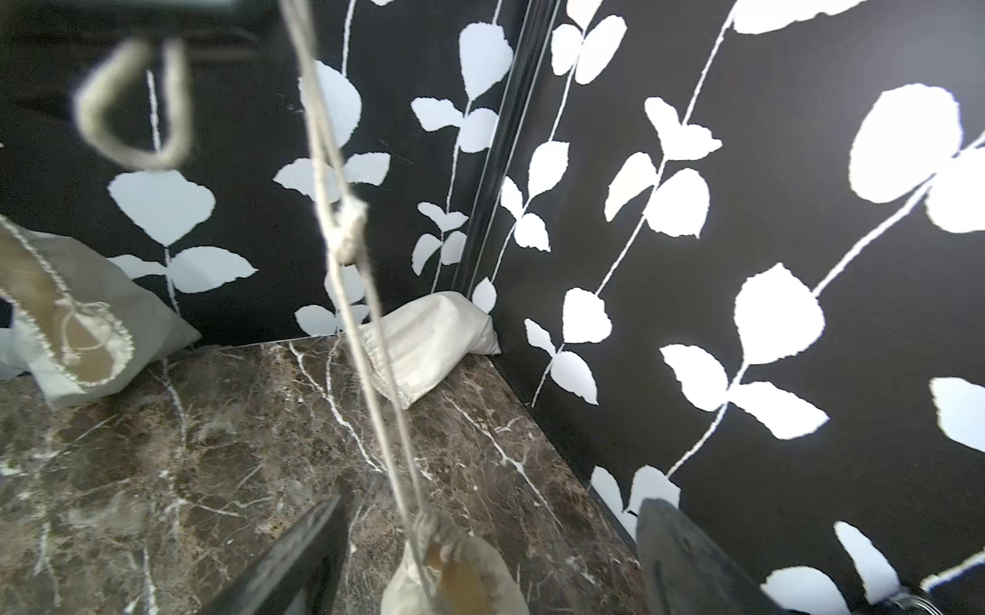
Q: What is the remaining forward travel for the fingers to reach the cream cloth sack @ <90, 327> (mm)? No need to be exact. Number only.
A: 201
Q: State the lateral offset of the cream cloth sack @ <90, 327> with respect to the gripper tips. In mm, please. No need to be exact. Number only. Use signs: + is right.
A: -351
